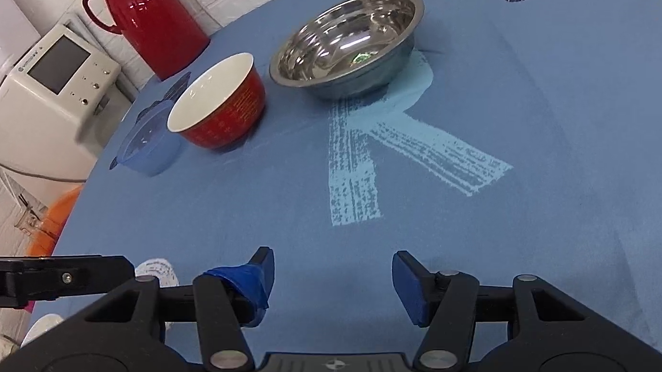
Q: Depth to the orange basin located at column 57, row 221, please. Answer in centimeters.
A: It's 71.7 cm away.
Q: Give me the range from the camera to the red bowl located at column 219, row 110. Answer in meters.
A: Estimated at 0.296 m.
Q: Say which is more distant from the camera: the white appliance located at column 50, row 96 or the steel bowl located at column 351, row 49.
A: It would be the white appliance.
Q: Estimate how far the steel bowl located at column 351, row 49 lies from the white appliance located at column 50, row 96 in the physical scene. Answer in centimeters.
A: It's about 65.6 cm.
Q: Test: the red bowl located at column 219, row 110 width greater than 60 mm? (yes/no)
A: Yes
